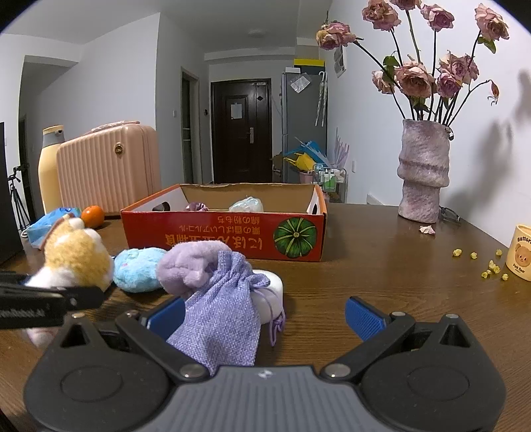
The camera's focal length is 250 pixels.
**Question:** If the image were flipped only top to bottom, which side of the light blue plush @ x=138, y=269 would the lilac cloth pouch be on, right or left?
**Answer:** Right.

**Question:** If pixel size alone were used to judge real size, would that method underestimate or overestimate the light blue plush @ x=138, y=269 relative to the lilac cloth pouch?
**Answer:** Underestimate.

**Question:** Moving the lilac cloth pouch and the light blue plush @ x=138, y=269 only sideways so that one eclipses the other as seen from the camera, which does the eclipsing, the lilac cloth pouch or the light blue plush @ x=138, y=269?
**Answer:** The lilac cloth pouch.

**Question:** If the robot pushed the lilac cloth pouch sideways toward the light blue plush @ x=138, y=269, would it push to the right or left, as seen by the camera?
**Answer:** Left.

